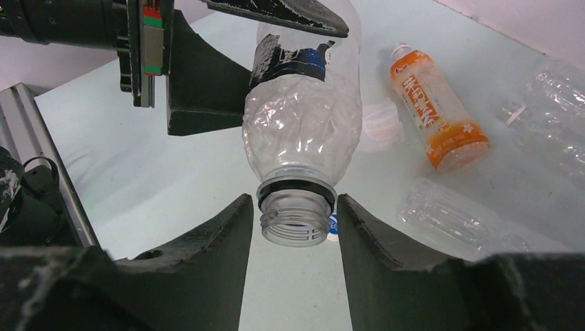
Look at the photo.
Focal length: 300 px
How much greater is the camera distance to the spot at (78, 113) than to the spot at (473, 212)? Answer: Roughly 115 mm.
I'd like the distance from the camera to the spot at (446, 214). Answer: 360 mm.
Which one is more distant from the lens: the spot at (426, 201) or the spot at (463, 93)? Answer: The spot at (463, 93) is further.
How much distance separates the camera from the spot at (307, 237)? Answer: Approximately 121 mm.
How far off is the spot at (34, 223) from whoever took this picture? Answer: 332 mm from the camera.
